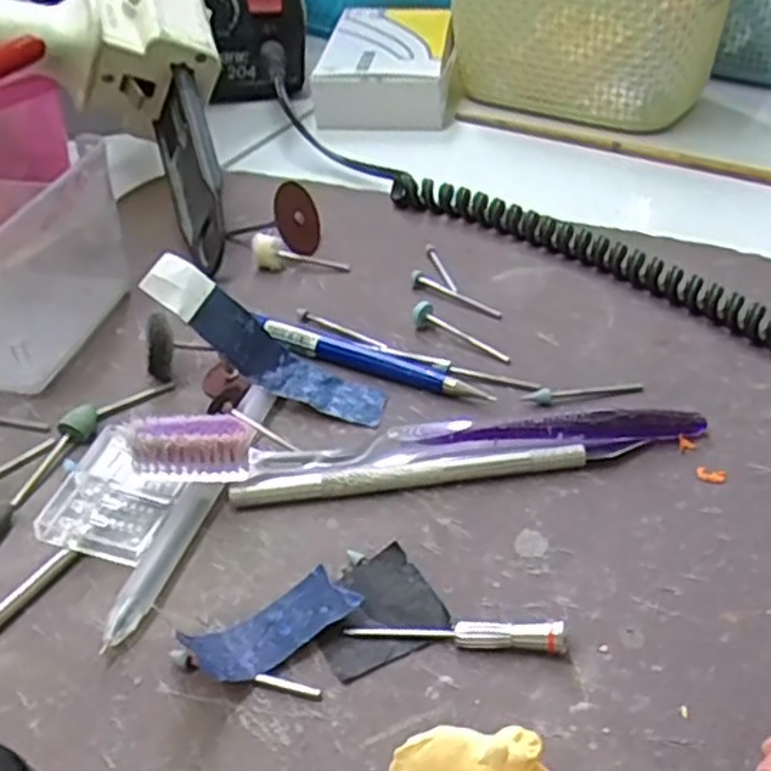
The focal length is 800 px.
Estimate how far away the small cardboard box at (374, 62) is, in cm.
52.6
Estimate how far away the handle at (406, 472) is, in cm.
25.9
